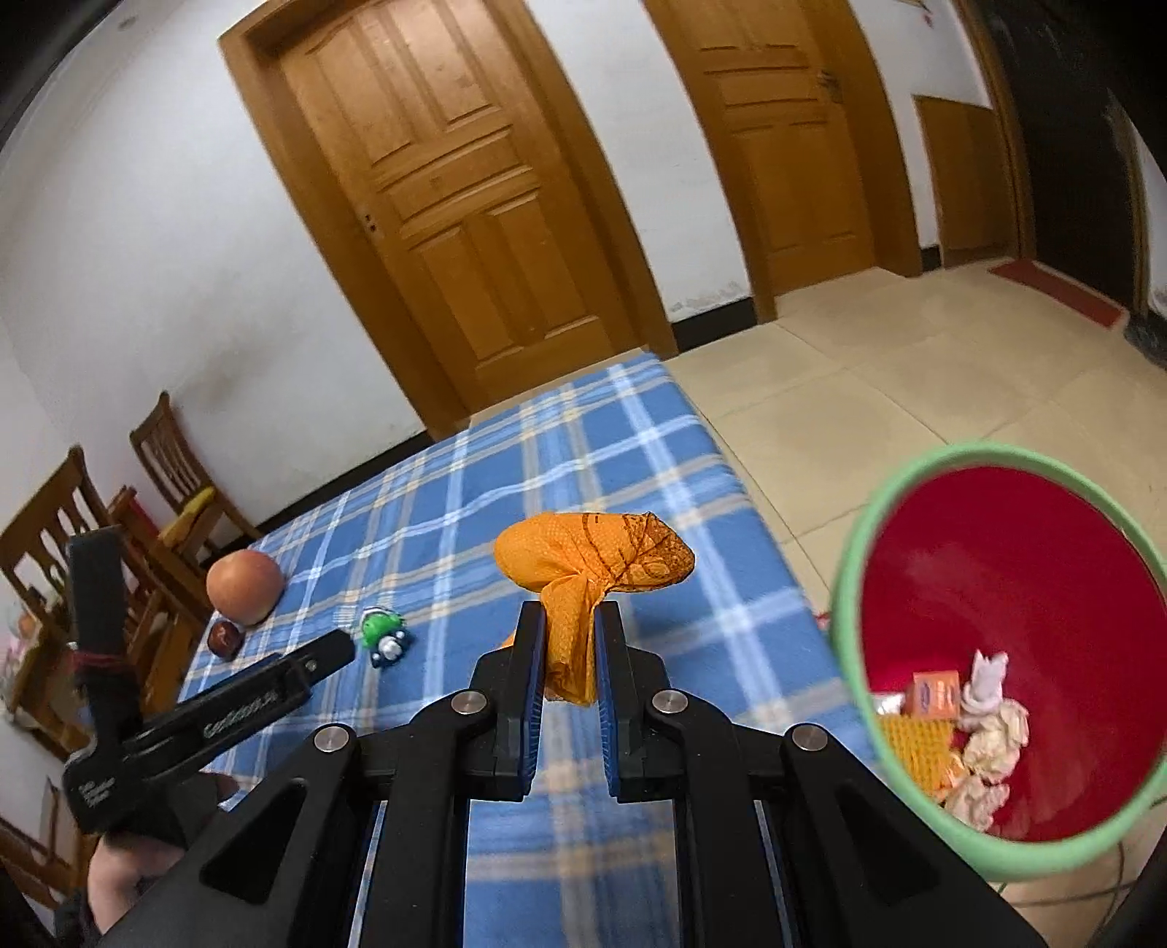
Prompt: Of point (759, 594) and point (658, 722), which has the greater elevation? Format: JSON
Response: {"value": "point (658, 722)"}

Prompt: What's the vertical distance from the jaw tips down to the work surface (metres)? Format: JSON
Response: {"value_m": 0.065}

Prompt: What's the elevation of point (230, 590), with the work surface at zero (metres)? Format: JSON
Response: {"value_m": 0.046}

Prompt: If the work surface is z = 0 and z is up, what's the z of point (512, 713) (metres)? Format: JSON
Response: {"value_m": 0.102}

